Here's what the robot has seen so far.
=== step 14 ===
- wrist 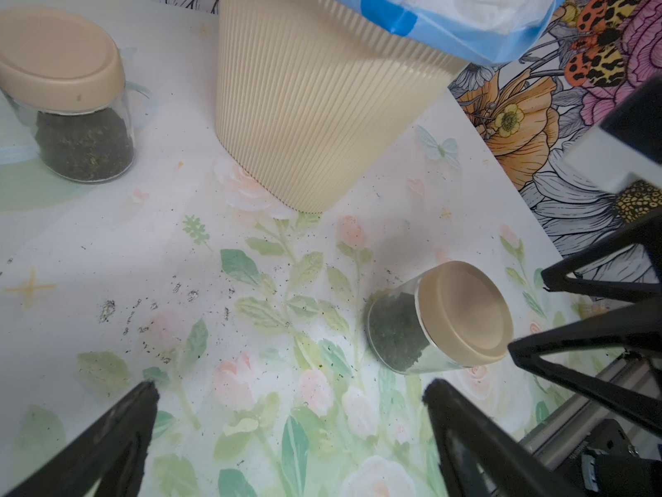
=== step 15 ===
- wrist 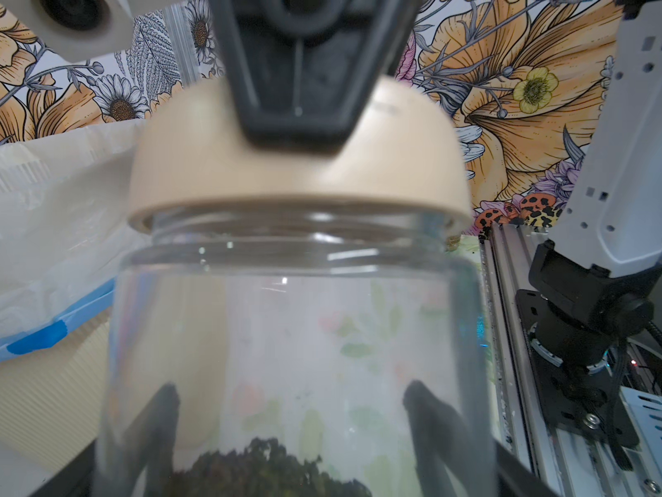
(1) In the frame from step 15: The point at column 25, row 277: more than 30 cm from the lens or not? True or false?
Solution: false
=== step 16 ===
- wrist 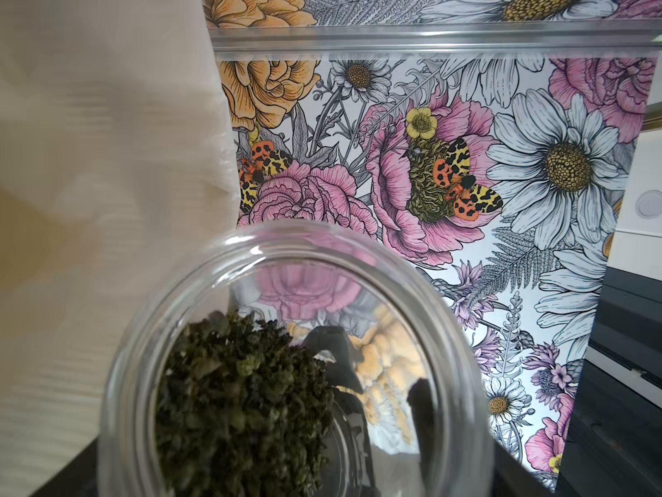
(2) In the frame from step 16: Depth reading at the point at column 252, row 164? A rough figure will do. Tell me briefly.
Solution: Close to 59 cm.
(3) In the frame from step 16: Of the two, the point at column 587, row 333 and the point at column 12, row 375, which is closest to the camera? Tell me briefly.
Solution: The point at column 12, row 375 is closer to the camera.
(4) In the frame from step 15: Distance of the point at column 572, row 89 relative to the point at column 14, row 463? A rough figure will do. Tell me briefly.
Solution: About 93 cm.
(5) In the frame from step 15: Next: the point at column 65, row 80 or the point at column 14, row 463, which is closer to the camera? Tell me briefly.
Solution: The point at column 14, row 463 is nearer.
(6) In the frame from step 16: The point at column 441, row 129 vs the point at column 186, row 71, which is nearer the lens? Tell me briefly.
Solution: Looks like the point at column 186, row 71.
